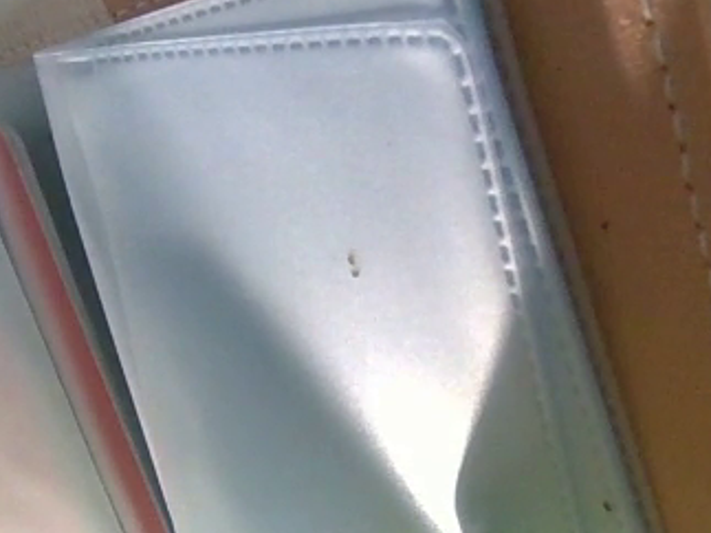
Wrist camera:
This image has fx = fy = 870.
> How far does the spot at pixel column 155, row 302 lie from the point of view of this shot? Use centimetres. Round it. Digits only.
10
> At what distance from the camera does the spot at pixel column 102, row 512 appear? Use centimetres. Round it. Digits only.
13
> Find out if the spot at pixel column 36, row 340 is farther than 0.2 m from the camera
No.
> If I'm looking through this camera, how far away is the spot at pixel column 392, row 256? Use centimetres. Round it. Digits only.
8
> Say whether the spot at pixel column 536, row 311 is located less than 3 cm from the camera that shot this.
No.
